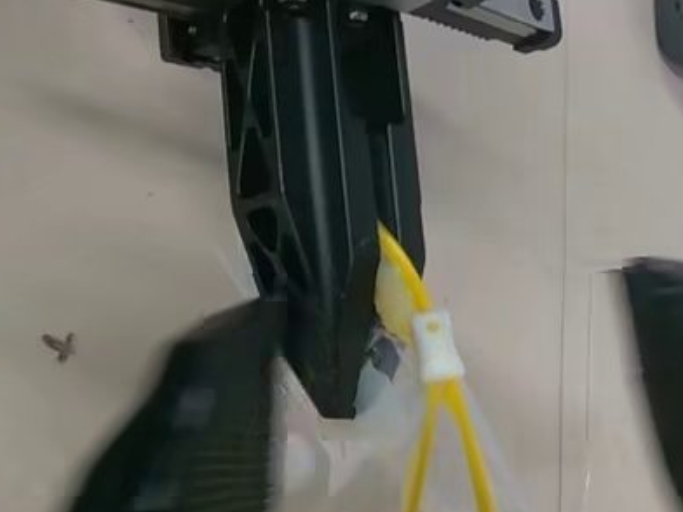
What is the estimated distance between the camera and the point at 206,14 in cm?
12.4

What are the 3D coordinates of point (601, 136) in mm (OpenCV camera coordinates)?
(135, -62, 350)

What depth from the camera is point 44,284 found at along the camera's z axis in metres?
0.18

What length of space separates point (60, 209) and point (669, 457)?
0.514 feet

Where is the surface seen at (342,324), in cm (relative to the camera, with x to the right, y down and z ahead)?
(0.0, 1.1, 11.1)

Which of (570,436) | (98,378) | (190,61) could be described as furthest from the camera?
(570,436)

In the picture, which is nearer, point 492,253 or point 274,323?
point 274,323

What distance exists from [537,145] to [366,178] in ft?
0.72

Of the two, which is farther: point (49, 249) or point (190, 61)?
point (49, 249)

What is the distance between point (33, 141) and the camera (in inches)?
7.36

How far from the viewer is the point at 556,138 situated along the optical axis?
0.33 m

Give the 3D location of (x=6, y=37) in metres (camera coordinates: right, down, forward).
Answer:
(-0.090, -0.059, 0.190)

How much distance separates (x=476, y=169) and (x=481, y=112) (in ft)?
0.10

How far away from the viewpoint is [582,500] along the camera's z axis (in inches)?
10.34

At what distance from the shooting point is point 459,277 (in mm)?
259

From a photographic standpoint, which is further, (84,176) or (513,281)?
(513,281)

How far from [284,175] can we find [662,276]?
0.194ft

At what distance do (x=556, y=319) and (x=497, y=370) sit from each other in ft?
0.15

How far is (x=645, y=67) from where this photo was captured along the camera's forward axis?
0.40 m

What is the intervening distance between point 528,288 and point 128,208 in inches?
6.38

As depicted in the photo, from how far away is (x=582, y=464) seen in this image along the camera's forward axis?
26.9cm

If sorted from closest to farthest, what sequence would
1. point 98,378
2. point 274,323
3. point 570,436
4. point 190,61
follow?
point 274,323 < point 190,61 < point 98,378 < point 570,436

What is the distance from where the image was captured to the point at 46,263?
18.0 centimetres
